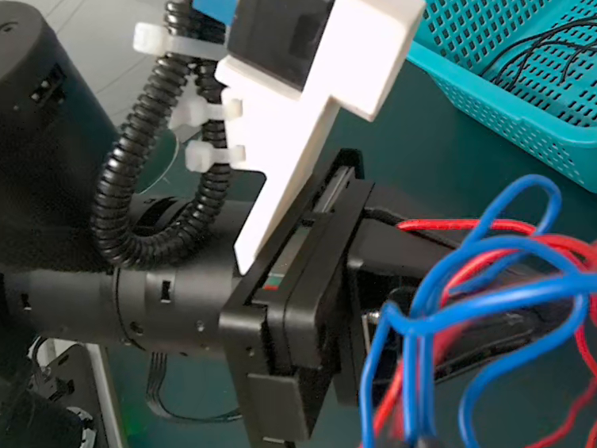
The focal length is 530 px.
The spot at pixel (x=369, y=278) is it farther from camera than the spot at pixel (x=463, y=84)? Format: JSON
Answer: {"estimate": false}
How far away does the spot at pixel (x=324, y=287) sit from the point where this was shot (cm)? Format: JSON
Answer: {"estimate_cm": 15.9}
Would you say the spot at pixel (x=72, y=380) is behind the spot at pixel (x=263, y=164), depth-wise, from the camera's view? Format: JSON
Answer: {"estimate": true}
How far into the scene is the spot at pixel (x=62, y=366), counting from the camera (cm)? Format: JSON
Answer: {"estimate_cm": 55.5}
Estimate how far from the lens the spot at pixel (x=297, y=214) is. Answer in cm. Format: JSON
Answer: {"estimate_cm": 19.0}
